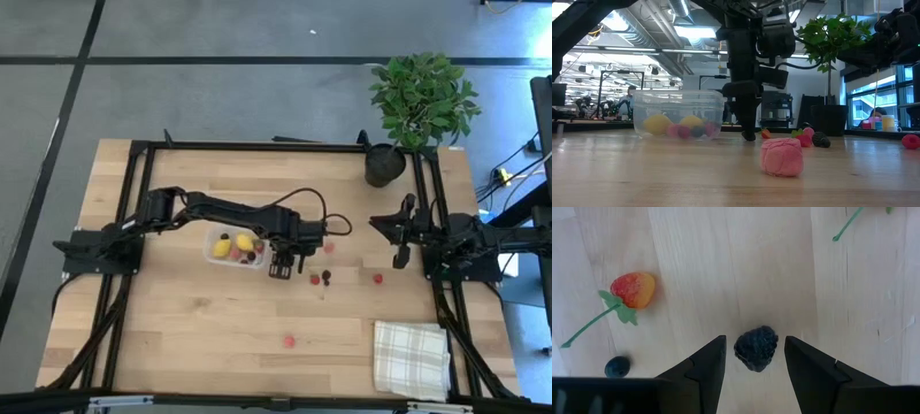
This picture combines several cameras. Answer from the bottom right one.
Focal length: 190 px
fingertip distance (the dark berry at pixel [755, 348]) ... 0.4 centimetres
